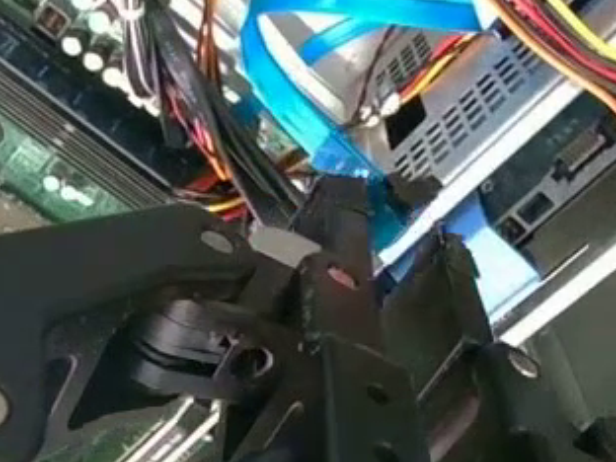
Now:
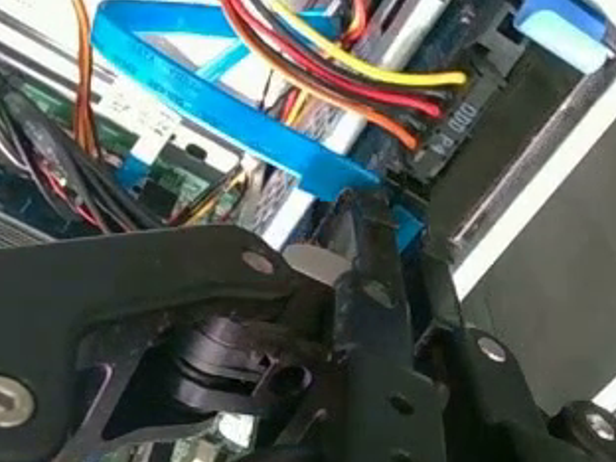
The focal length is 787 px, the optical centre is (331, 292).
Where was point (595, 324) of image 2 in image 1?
out of view
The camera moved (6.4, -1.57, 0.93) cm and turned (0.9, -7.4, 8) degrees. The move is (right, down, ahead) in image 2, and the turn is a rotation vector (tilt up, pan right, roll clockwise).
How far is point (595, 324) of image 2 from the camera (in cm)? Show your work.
In image 1: out of view, so can't triangulate
Depth ~ 22.5 cm
